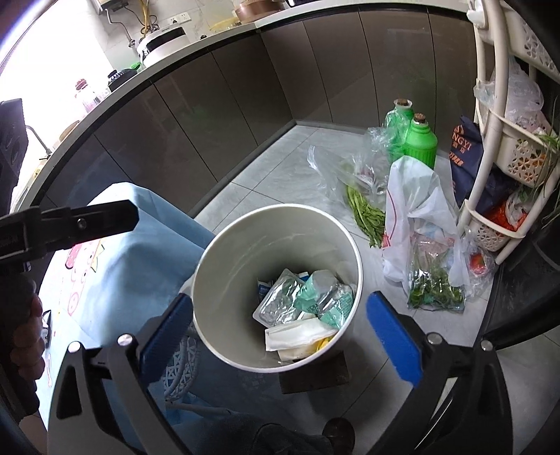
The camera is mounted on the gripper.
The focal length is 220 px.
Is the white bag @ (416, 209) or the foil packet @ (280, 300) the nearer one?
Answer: foil packet
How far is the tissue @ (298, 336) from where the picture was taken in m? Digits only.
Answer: 0.290
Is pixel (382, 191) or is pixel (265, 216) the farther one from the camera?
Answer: pixel (382, 191)
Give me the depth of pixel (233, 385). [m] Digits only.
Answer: 0.588
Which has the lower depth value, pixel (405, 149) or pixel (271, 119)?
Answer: pixel (405, 149)
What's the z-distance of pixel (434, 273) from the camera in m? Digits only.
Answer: 0.522
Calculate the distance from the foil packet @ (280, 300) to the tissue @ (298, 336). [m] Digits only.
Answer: 0.065
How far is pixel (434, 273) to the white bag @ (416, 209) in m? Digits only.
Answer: 0.203
